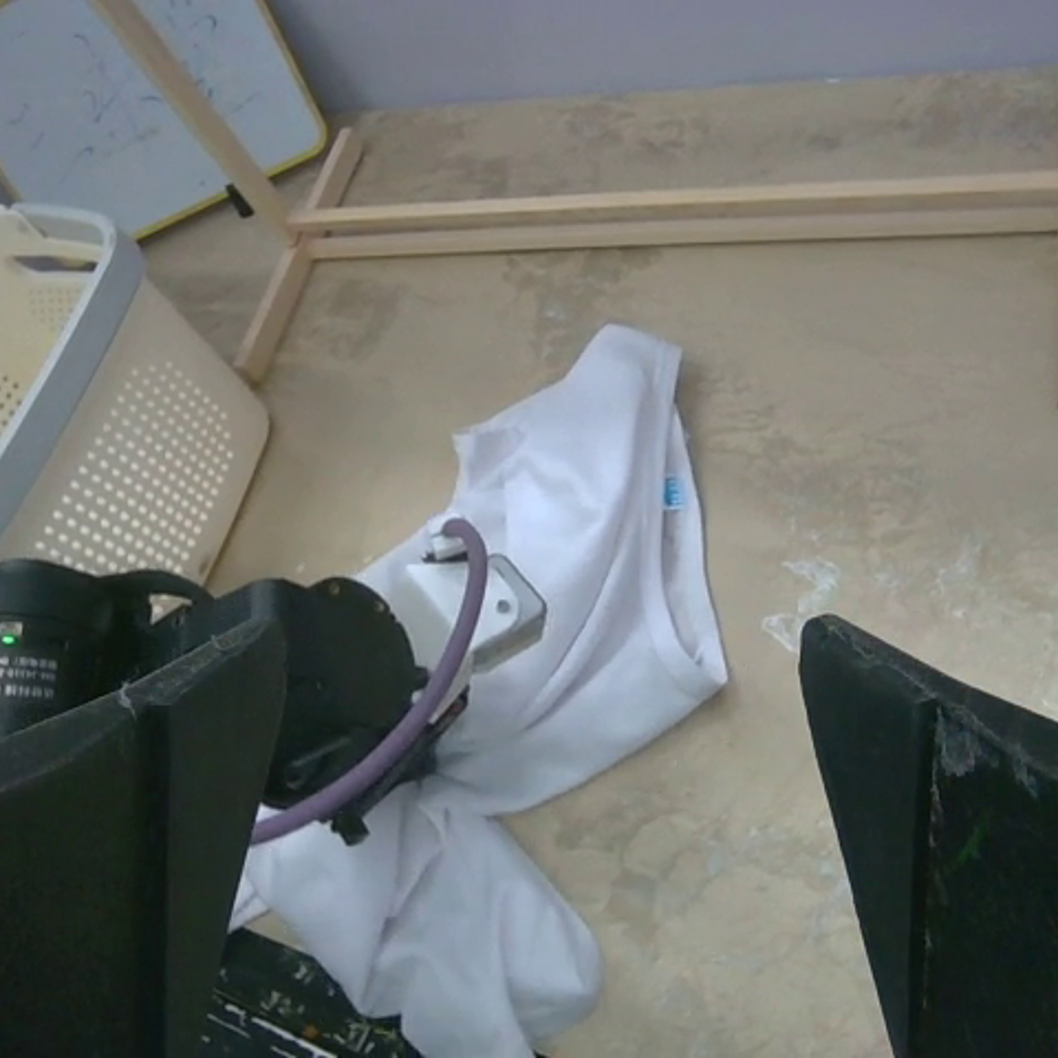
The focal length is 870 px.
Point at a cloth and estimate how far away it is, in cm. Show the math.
Location: (433, 920)
Edge pixels: (379, 1015), (677, 415)
Apparent size = √((677 - 379)² + (1015 - 415)²) = 670 px
True size ≈ 38.3 cm
Distance from the camera = focal length × true size / apparent size = 870 × 38.3 / 670 = 49.7 cm
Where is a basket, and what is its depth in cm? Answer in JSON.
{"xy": [31, 406], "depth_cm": 47.4}
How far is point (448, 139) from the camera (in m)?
0.79
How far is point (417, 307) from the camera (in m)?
0.70
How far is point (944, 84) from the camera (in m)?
0.63
